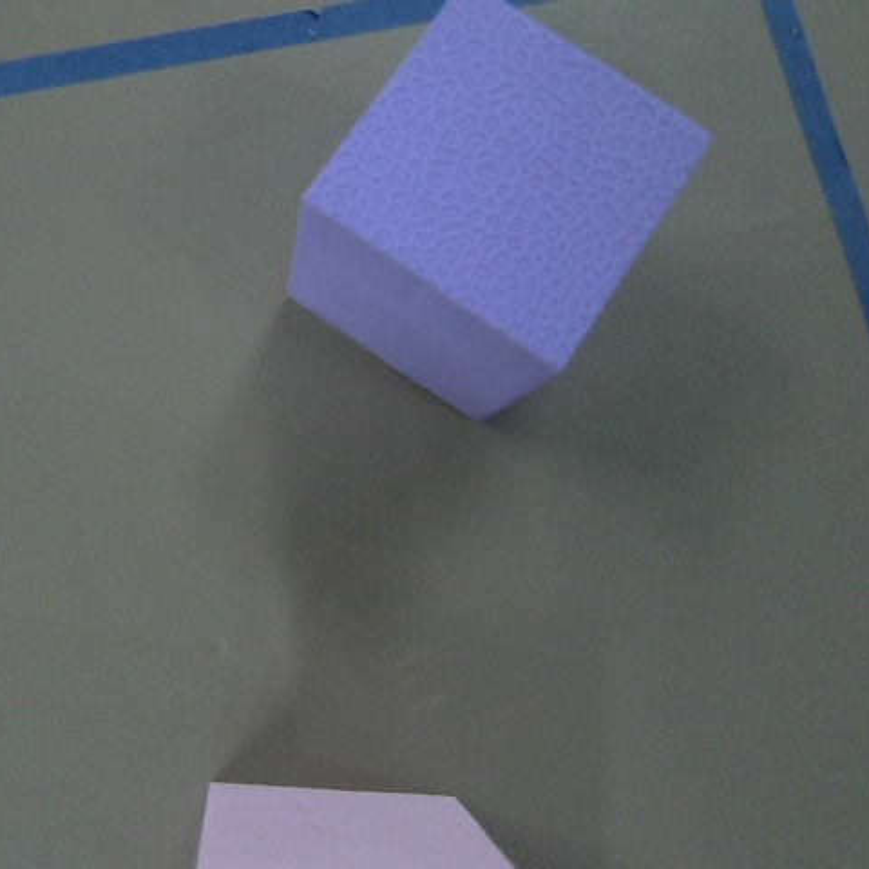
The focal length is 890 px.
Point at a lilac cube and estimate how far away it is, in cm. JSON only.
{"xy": [487, 203], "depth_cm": 18.2}
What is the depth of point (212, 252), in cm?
24.1
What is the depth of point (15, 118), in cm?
24.3
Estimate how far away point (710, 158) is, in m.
0.255
